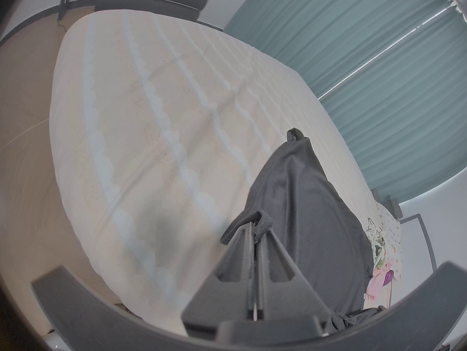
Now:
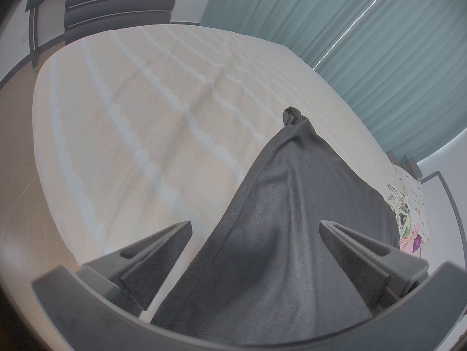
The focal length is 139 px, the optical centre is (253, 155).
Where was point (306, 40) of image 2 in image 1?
[317, 70]
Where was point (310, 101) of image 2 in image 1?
[311, 128]
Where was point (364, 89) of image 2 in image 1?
[361, 126]
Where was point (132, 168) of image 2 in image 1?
[160, 144]
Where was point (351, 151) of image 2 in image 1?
[339, 180]
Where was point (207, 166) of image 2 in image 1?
[223, 160]
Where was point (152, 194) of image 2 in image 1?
[173, 171]
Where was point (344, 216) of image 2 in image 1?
[326, 232]
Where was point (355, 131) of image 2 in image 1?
[346, 163]
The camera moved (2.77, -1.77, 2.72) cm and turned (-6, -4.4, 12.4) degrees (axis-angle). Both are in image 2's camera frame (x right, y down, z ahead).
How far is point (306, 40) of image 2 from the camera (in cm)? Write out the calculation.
Same point in image 1: (317, 70)
Lens distortion: too large to triangulate
Estimated depth: about 111.6 cm
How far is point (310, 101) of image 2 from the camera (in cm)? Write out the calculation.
Same point in image 1: (311, 128)
Lens distortion: small
Without the rotation = (311, 128) rotated by (6, 4.4, -12.4) degrees = (317, 97)
Shift in x = 317 - 310 = 7 px, too small to triangulate
Estimated depth: about 44.7 cm
